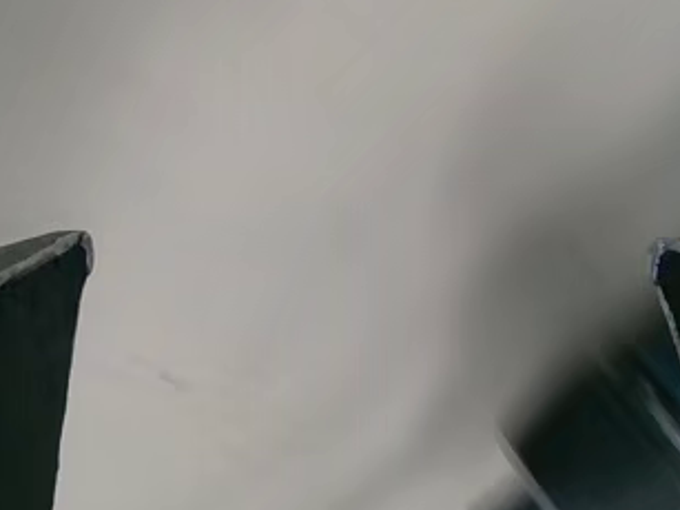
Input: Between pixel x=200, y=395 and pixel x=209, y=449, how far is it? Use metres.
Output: Around 0.013 metres.
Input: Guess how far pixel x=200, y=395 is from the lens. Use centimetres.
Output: Maybe 21.7 centimetres.
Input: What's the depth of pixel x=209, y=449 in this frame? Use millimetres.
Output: 217 millimetres or so.
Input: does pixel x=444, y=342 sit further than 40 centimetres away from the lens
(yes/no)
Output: No.
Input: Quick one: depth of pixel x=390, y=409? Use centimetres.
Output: It's 20.9 centimetres away.
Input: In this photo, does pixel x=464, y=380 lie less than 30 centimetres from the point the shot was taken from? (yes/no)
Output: Yes.
